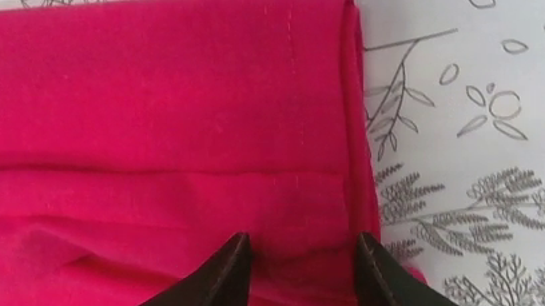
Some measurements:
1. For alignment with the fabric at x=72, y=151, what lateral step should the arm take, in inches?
About 2.7in to the left, I think.
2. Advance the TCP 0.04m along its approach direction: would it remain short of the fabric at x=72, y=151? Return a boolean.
false
